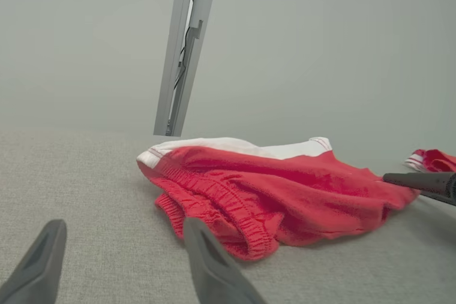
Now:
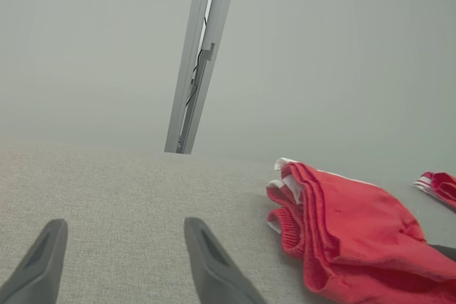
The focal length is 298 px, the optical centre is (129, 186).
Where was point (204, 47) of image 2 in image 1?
[191, 25]
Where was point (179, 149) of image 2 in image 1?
[168, 132]
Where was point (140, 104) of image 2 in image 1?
[127, 86]
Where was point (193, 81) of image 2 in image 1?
[181, 64]
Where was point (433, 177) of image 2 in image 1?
[425, 155]
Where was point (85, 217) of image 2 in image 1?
[70, 205]
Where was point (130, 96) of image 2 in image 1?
[116, 78]
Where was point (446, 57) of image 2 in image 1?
[436, 33]
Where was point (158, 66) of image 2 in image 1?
[145, 45]
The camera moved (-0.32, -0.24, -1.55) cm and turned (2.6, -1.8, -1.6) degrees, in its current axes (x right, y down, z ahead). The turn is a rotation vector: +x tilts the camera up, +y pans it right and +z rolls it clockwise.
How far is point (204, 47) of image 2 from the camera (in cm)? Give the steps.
Same point in image 1: (191, 25)
Lens distortion: small
Corrected for the turn = (191, 25) rotated by (-2.6, 1.8, 1.6) degrees = (204, 43)
Parallax in y = 43 - 47 = -4 px, too small to triangulate
Depth ≈ 63.9 cm
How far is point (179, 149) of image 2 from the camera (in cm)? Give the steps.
Same point in image 1: (168, 132)
Lens distortion: small
Corrected for the turn = (168, 132) rotated by (-2.6, 1.8, 1.6) degrees = (179, 147)
Parallax in y = 147 - 149 = -2 px, too small to triangulate
Depth ≈ 76.8 cm
